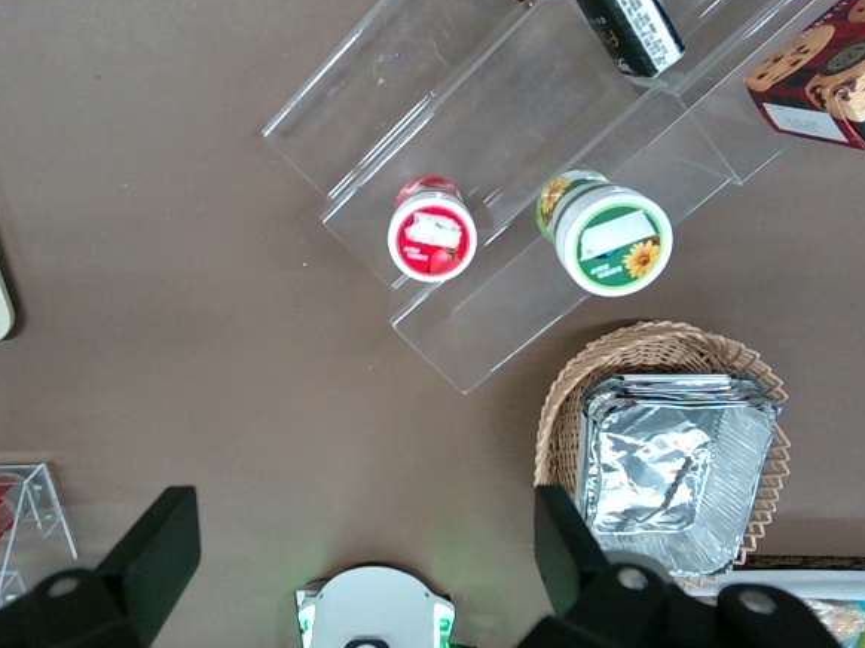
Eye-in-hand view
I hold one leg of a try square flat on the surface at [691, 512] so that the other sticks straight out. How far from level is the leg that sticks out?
86°.
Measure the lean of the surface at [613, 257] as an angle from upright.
89°.
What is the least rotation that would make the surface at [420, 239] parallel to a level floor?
2°.
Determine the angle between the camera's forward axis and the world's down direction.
25°.
